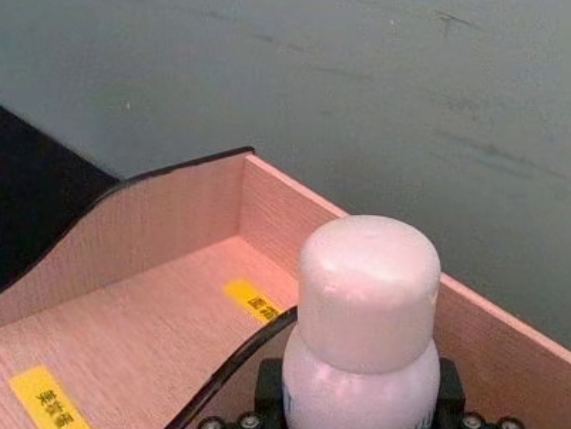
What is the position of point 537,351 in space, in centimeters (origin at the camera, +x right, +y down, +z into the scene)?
(9.7, 5.2, 20.8)

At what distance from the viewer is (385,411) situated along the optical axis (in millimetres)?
132

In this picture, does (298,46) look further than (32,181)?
No

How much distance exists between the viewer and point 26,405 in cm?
22.7

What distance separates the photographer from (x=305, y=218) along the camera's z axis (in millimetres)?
289

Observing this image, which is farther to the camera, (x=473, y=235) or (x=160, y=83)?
(x=160, y=83)

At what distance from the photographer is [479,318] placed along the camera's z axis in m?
0.224

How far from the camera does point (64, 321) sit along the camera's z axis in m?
0.266

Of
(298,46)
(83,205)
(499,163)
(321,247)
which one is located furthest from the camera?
(83,205)

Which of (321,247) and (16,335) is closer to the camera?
(321,247)

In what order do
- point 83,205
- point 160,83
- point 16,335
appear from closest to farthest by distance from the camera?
point 16,335
point 160,83
point 83,205

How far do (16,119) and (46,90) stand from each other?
7.4cm

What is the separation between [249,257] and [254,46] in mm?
149

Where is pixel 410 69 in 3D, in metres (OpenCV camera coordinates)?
(0.070, -0.082, 0.308)

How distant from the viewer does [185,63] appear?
0.431 metres

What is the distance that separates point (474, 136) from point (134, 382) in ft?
0.684

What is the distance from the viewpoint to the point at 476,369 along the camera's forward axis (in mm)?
233

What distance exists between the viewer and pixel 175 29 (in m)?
0.424

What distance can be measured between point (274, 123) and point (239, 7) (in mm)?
80

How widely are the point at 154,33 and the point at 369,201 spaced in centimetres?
22.0

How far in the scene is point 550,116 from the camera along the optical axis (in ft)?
0.876

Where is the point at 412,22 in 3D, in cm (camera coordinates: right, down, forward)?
(6.9, -10.4, 29.7)

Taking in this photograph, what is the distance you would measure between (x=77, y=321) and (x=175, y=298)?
4.6cm
